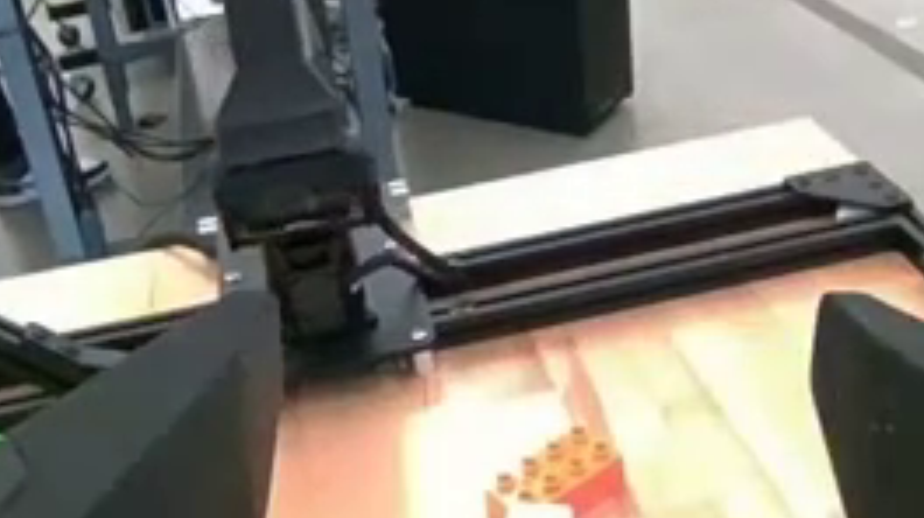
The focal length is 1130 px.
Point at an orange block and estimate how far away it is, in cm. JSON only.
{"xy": [575, 470], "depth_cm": 54.2}
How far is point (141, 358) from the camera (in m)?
0.09
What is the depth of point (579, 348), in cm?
65.8
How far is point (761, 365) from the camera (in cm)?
62.6
